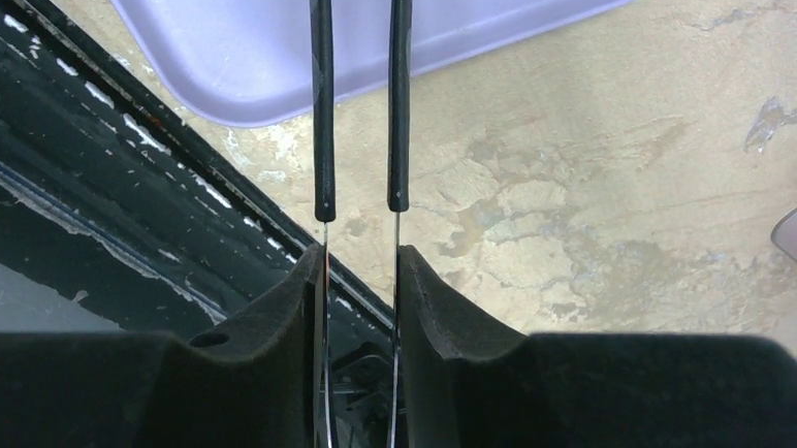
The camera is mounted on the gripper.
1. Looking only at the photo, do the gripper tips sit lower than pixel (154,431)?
no
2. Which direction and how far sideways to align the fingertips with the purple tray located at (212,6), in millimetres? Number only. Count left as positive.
+59
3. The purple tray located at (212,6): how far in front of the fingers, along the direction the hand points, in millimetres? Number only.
87
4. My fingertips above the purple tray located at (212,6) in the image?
no
